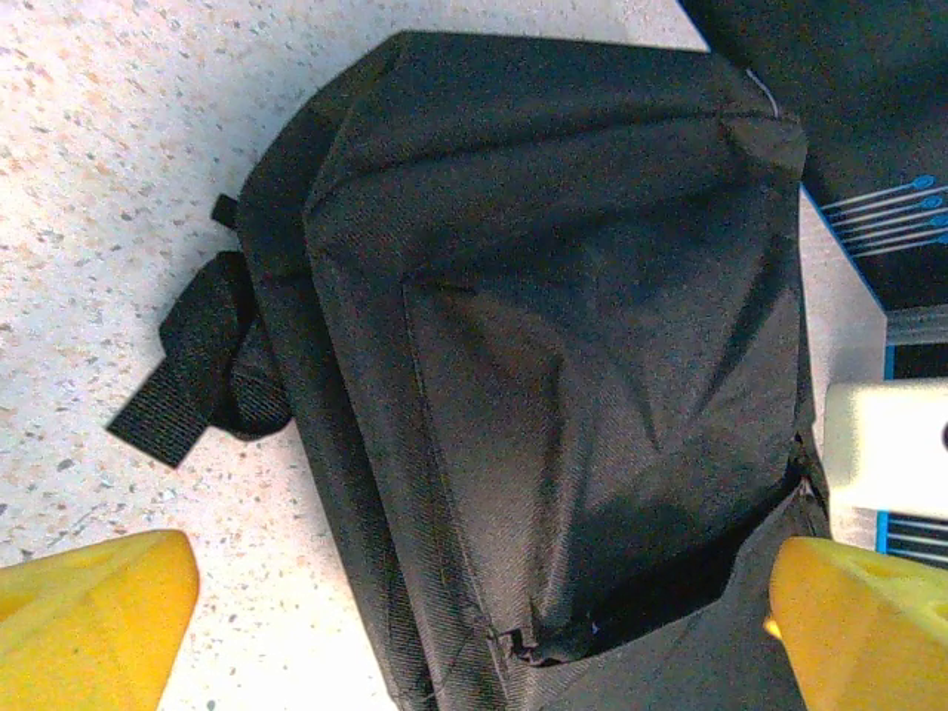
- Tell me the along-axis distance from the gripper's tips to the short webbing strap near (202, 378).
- 95mm.
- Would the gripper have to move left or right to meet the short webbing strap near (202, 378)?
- Left.
